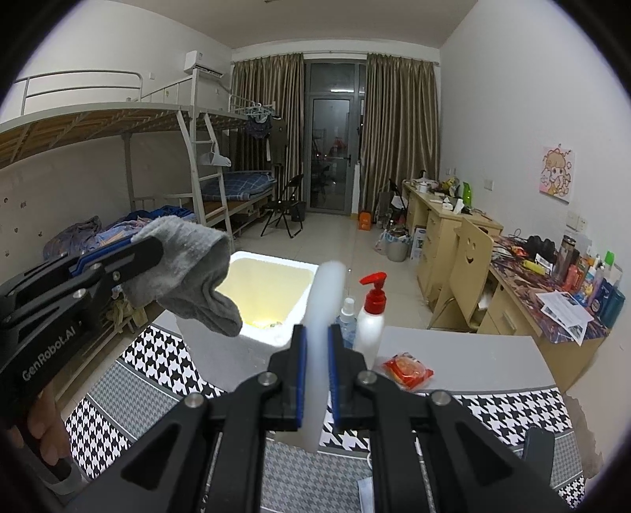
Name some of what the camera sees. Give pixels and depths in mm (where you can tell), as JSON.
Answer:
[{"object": "foam box", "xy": [272, 284], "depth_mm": 407}, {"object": "orange snack packet", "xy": [408, 369], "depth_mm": 363}, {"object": "houndstooth table cloth", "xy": [157, 355], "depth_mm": 380}, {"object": "sock", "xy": [189, 272], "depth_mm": 150}, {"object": "white foam strip", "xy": [325, 308], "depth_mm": 127}, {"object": "small clear spray bottle", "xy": [347, 315]}]

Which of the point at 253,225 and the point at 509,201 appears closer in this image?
the point at 509,201

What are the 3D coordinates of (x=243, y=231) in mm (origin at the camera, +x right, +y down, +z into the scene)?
(-987, -514, 3150)

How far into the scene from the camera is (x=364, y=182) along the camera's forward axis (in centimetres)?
346.2

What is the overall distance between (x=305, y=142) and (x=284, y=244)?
1881mm

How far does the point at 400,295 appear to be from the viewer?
1957 millimetres

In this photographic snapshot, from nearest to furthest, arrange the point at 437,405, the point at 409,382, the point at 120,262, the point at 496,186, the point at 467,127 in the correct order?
the point at 437,405 → the point at 120,262 → the point at 409,382 → the point at 496,186 → the point at 467,127

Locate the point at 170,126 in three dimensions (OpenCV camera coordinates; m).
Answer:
(-1.574, -1.538, 1.922)

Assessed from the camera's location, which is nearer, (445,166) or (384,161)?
(445,166)

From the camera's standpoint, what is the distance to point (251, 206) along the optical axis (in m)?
3.236

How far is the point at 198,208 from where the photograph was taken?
5.386 ft

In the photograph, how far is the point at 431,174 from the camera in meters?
3.167

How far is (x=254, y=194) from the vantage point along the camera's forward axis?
10.013 feet

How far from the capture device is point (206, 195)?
2.920 m

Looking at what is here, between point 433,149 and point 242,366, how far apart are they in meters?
3.815

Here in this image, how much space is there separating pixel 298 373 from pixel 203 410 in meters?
0.037

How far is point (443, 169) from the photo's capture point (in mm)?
2883

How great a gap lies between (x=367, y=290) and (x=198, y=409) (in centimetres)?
201.1
